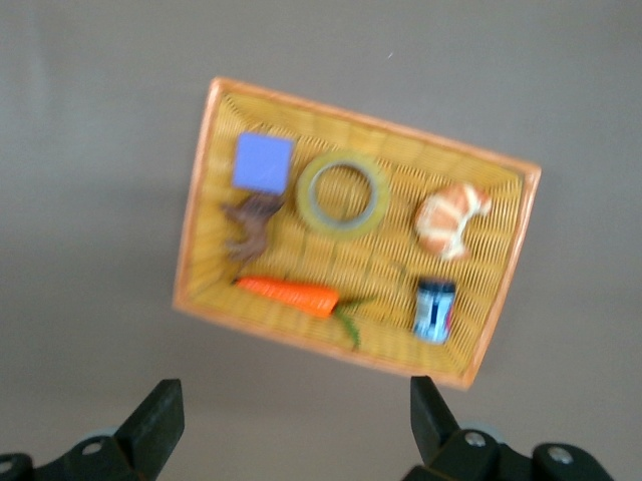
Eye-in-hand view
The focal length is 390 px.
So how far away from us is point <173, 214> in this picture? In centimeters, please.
53.2 cm

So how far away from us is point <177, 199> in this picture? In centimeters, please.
52.8 cm

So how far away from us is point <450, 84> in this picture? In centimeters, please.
48.8 cm

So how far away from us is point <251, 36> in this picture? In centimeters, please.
48.8 cm

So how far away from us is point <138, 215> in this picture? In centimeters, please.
53.3 cm

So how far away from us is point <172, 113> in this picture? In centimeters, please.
50.9 cm

